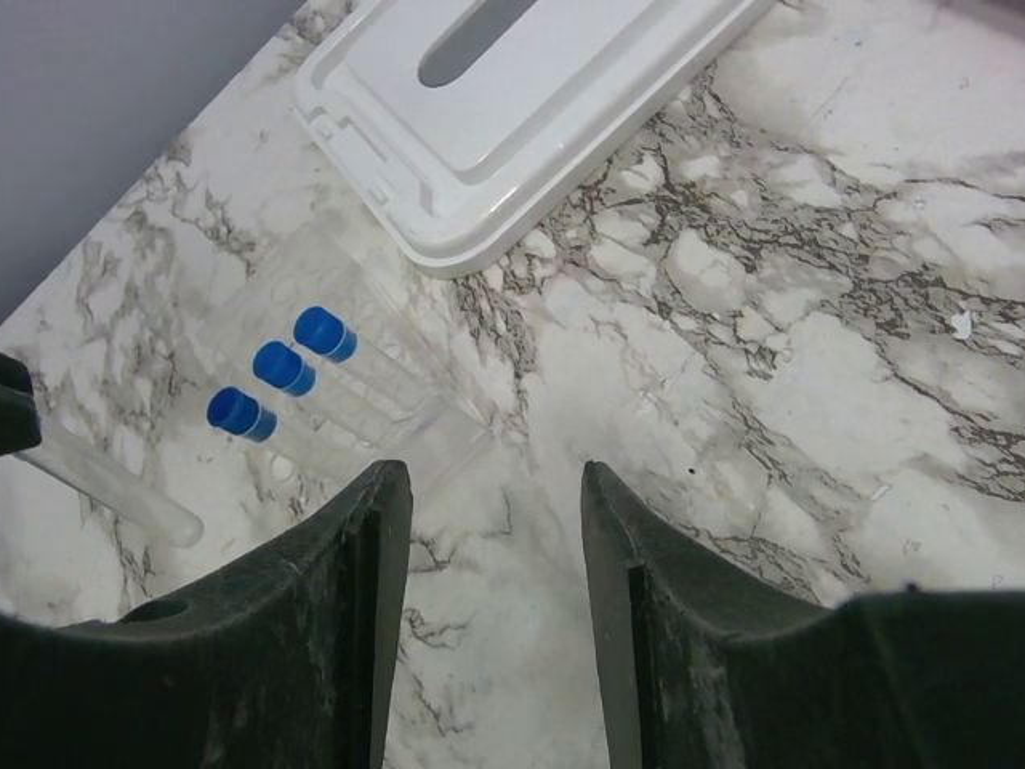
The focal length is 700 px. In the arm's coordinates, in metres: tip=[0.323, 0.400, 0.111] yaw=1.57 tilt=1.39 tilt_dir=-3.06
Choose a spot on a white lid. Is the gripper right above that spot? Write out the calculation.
White lid: pixel (465, 152)
Where the gripper would land: (626, 574)
Gap right in the image ≈ -0.051 m
Gap up in the image ≈ 0.190 m
Image right, in the arm's axes = (cos(yaw), sin(yaw)) = (cos(1.57), sin(1.57)) = (0.001, 1.000)
Image up, in the arm's axes = (-sin(yaw), cos(yaw)) = (-1.000, 0.001)
Move = gap right · image right + gap up · image up = -0.051 · (0.001, 1.000) + 0.190 · (-1.000, 0.001) = (-0.190, -0.051) m
Target = tip + move = (0.323, 0.400) + (-0.190, -0.051) = (0.133, 0.349) m
Length of the move = √((-0.190)² + (-0.051)²) = 0.197 m
Lined up (within 0.02 m)? 0.197 ≥ 0.02, so no
